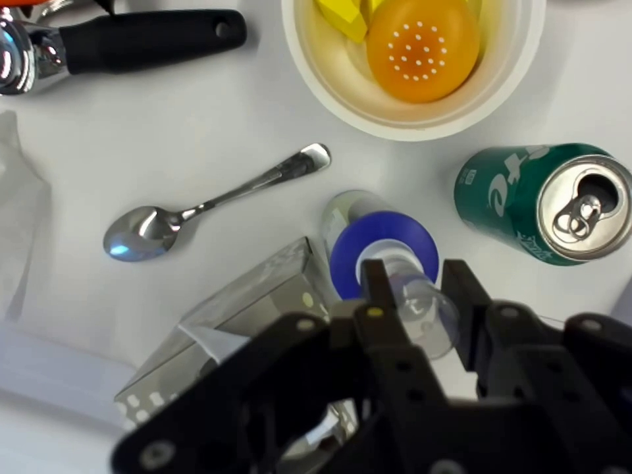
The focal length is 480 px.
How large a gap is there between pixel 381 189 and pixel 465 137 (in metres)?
0.072

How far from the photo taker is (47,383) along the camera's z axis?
28.8 cm

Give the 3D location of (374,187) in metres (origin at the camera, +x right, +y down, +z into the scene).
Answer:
(0.043, -0.037, 0.358)

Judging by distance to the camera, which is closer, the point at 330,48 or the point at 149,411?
the point at 149,411

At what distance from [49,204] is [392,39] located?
265 millimetres

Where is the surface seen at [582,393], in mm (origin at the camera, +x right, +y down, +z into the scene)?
(49, 29, 89)

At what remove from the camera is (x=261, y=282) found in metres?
0.276

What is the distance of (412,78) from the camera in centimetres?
31.2

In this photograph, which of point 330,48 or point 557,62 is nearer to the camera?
point 330,48

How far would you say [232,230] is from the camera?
36.0cm

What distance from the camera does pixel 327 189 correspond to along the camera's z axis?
357 mm

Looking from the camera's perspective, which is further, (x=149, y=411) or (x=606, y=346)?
(x=149, y=411)

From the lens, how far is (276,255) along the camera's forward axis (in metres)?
0.351

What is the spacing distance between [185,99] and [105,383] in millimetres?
203

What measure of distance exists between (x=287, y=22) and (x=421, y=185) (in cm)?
15.0

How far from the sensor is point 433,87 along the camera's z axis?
316 mm

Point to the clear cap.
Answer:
[426,319]

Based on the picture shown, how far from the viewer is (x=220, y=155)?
35.0 centimetres
